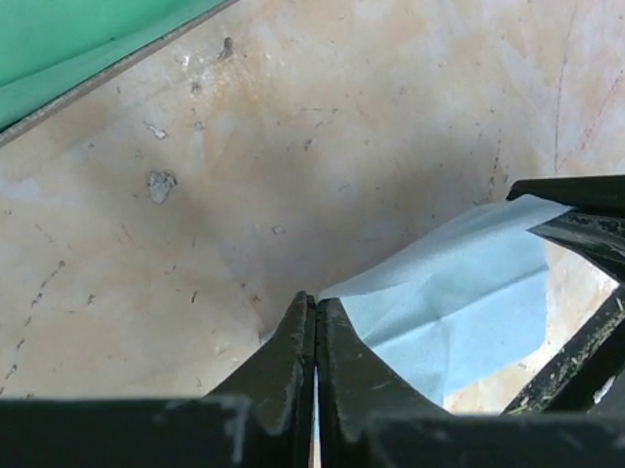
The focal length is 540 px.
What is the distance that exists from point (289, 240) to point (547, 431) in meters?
0.14

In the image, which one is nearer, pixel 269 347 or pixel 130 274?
pixel 269 347

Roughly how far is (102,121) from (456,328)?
0.14m

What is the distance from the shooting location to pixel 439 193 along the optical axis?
0.656 ft

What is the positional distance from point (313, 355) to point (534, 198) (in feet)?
0.35

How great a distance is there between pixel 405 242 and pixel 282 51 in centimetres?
7.9

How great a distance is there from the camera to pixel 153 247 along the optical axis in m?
0.15

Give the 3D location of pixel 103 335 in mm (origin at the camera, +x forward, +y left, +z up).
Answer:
(148, 57, -28)

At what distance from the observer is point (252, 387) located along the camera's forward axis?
0.08 metres

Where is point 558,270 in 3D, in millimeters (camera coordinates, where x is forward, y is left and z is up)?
(241, -111, -17)

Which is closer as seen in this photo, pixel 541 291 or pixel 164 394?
pixel 164 394

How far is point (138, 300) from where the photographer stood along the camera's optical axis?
151 millimetres

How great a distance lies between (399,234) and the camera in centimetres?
19.4

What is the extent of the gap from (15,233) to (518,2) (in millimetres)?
192

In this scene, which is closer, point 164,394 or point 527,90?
point 164,394

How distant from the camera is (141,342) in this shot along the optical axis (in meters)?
0.15

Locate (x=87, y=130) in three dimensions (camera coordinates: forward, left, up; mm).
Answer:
(139, 58, 27)

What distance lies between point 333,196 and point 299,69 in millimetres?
41

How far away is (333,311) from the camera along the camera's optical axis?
129 millimetres

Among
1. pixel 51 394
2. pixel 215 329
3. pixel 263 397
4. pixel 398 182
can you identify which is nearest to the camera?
pixel 263 397

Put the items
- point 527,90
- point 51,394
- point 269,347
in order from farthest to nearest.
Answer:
point 527,90
point 51,394
point 269,347

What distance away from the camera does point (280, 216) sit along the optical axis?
169 mm

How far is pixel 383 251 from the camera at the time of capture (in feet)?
0.63
